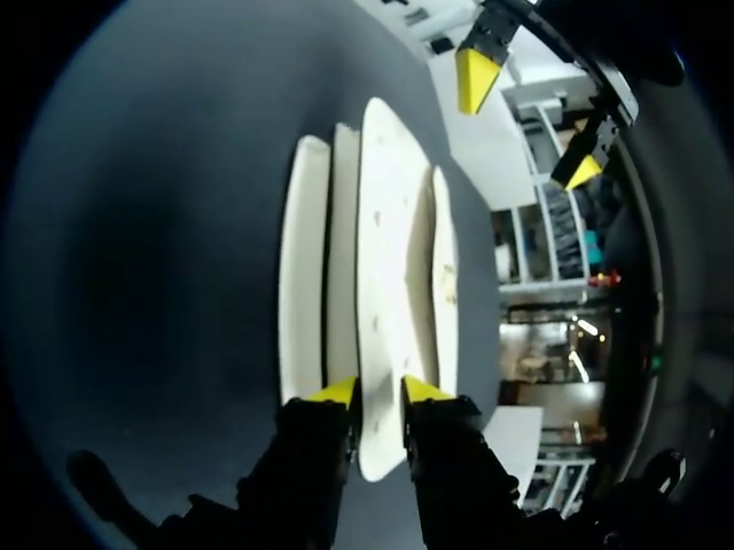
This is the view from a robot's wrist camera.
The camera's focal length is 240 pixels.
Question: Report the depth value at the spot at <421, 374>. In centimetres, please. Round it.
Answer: 14 centimetres

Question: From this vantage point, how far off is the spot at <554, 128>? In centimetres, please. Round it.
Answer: 213 centimetres

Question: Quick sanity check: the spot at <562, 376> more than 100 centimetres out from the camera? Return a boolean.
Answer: true

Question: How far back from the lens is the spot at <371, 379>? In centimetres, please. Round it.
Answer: 10 centimetres

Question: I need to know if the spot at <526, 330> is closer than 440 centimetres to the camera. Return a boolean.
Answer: true

